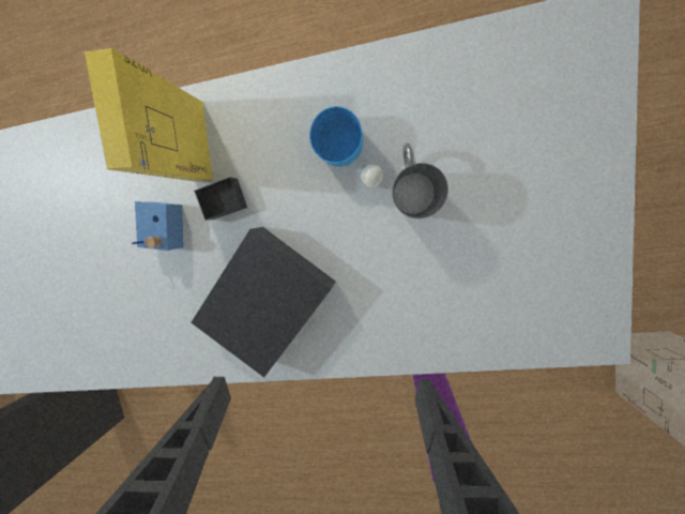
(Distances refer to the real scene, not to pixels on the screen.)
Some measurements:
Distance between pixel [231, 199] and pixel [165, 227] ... 117 mm
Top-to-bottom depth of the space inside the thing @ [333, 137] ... 44 mm
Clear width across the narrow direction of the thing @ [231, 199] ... 49 mm
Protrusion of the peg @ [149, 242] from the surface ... 15 mm
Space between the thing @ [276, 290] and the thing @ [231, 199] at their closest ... 41 mm
